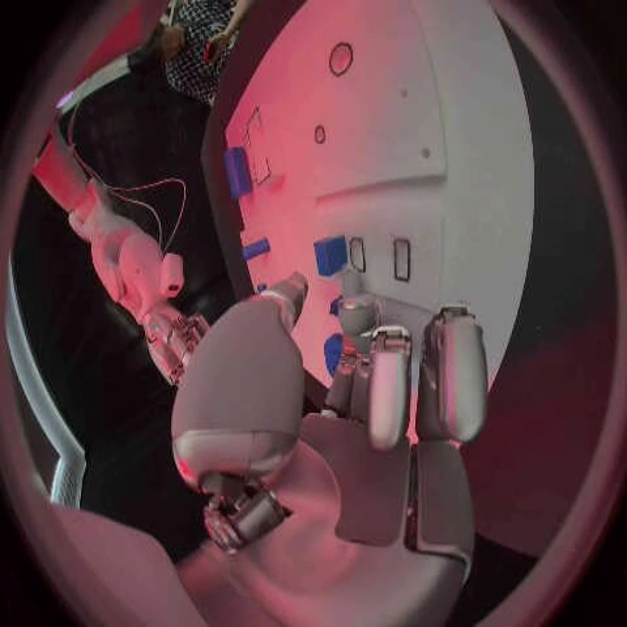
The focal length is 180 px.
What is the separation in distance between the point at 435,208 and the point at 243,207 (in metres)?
0.302

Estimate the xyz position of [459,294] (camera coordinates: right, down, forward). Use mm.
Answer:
(89, -9, 89)

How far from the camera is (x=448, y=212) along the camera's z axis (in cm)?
7.8

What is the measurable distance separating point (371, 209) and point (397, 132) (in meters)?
0.046

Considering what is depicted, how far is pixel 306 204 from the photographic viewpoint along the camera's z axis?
0.164 meters

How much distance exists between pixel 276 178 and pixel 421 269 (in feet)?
0.537

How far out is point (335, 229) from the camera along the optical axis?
0.477ft

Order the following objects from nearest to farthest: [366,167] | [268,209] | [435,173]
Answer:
[435,173], [366,167], [268,209]

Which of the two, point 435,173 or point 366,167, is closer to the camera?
point 435,173

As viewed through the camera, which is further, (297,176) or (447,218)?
(297,176)

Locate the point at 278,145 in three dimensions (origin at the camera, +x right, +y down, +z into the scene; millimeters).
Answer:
(-39, -140, 152)

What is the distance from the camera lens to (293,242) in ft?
0.661

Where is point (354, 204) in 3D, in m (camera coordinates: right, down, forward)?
(0.029, -0.066, 0.124)

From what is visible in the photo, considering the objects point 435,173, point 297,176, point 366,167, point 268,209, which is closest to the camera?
point 435,173

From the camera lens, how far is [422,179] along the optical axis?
8.2 cm

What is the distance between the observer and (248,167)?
0.217m

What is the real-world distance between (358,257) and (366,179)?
0.048m

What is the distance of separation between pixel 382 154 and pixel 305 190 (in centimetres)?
8.7

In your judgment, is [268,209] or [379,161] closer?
[379,161]

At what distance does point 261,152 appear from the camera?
165mm

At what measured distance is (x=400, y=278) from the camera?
114mm

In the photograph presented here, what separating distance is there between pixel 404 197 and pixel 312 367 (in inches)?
10.30

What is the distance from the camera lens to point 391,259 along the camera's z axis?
11.4cm
